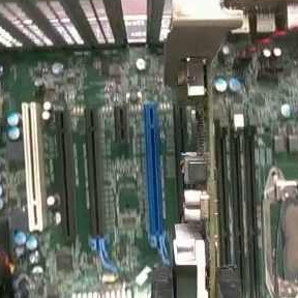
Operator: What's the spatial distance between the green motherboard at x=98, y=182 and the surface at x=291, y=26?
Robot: Straight line: 16.7cm.
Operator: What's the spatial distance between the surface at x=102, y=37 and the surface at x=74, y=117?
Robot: Straight line: 6.0cm.
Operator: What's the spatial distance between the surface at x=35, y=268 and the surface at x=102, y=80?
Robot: Straight line: 14.3cm.
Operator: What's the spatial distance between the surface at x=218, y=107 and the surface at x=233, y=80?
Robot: Straight line: 2.2cm.
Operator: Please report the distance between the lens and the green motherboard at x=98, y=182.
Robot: That's 28.7cm.
